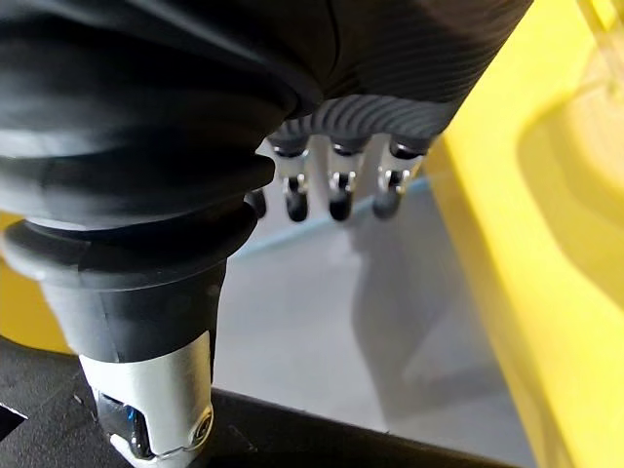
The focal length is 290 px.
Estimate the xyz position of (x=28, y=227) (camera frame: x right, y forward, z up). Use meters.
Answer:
(-0.058, 0.062, 0.004)

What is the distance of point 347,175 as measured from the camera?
0.171m

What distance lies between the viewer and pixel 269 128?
66 mm

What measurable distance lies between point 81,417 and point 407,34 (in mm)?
203

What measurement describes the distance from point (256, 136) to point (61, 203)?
0.123 ft

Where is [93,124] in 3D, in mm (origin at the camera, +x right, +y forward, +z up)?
(-32, 45, 19)

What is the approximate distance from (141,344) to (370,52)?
9.1cm

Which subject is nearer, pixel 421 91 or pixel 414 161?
pixel 421 91

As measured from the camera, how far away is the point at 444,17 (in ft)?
0.208

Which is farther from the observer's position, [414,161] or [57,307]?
[414,161]

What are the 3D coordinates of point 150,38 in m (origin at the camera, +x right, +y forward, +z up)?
(-0.022, 0.043, 0.031)

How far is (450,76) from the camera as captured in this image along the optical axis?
0.079 meters

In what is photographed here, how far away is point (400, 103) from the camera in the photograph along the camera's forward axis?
8.8 cm

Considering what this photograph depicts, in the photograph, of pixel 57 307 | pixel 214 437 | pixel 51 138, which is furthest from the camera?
pixel 214 437

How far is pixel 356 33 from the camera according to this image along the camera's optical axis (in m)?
0.061

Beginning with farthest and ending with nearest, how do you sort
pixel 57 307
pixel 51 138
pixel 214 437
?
pixel 214 437, pixel 57 307, pixel 51 138

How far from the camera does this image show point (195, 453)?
109 millimetres

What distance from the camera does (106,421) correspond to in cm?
8.9

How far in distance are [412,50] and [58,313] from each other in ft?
0.344

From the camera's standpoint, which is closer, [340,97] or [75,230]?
[75,230]

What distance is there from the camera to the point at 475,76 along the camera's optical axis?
0.274ft

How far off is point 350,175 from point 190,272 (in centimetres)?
12.7

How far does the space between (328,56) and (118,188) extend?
1.93 inches
